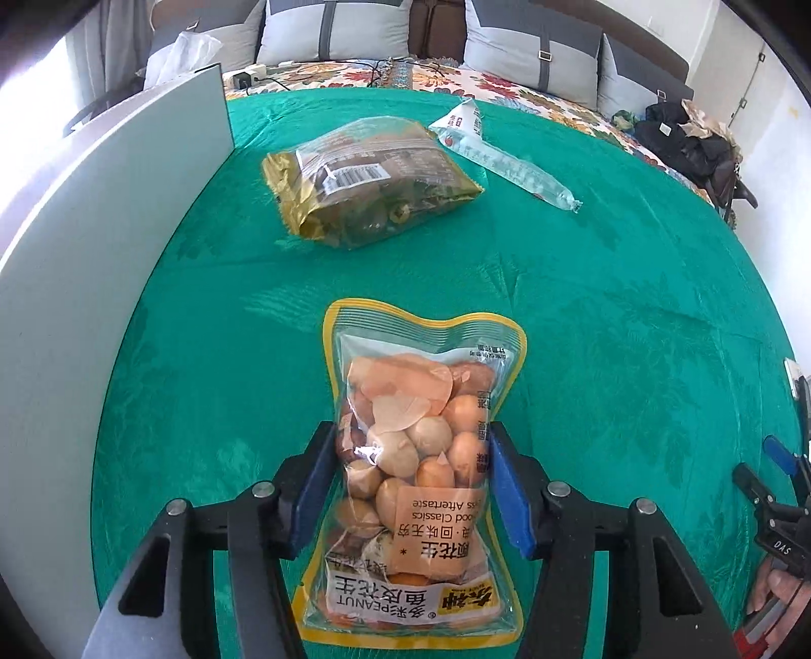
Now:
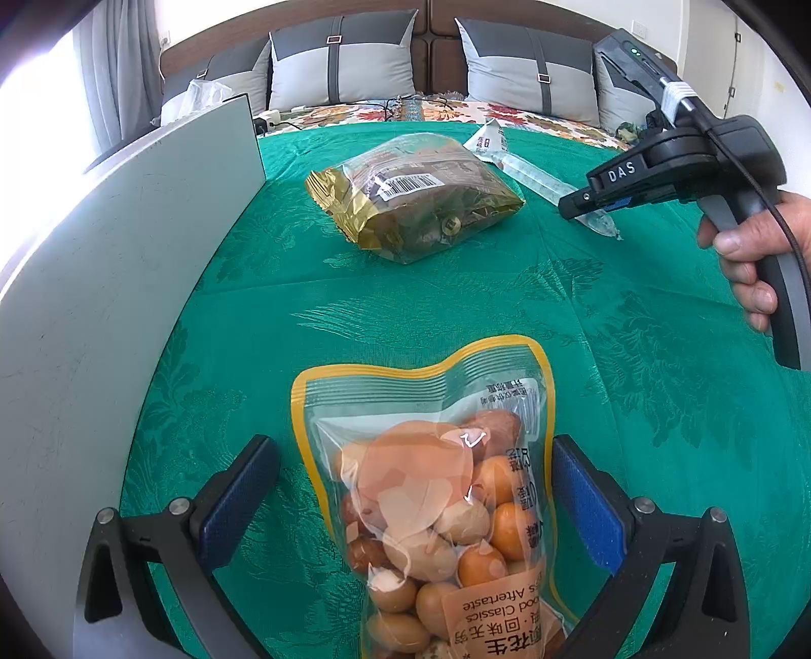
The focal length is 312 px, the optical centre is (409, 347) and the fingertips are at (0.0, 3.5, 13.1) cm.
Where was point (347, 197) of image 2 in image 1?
[297, 184]
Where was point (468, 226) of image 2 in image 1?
[419, 213]
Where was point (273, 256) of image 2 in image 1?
[229, 234]
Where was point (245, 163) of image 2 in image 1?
[212, 135]
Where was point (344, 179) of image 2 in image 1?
[296, 165]
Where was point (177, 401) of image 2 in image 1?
[138, 378]
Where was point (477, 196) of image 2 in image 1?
[427, 187]
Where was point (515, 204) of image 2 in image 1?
[472, 192]
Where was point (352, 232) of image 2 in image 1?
[294, 223]
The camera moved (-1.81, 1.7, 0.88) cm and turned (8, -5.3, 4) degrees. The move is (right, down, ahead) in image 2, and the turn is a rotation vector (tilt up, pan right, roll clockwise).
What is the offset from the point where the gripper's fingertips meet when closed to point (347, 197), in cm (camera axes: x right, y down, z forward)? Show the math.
In image 1: (297, 184)
Lens distortion: too large to triangulate
Estimated depth ~ 14.1 cm
Right of the camera ~ -3.1 cm
Down from the camera ~ -7.5 cm
From the fingertips = (right, down, depth) - fingertips = (-3.1, -7.5, 14.1) - (0.0, 3.5, 13.1) = (-3.1, -11.0, 1.0) cm
Would the fingertips close on that exact spot? no
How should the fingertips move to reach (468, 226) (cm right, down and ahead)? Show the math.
In image 1: (419, 213)
Lens distortion: small
Without the rotation = (419, 213) rotated by (-8, 5.3, -4) degrees = (439, 260)
Shift in y = 260 - 226 = 34 px
Pixels from centre = 260 - 347 = -87 px
Depth = (focal length * move down - pixels from centre * move ahead) / shift = (312 * 1.7 - (-87) * 0.88) / 34 = (530.4 - (-76.56)) / 34 = 606.96 / 34 = 17.9 cm
Right of the camera ~ 3.6 cm
Down from the camera ~ -7.5 cm
From the fingertips = (right, down, depth) - fingertips = (3.6, -7.5, 17.9) - (0.0, 3.5, 13.1) = (3.6, -11.0, 4.8) cm
Would the fingertips close on that exact spot? no
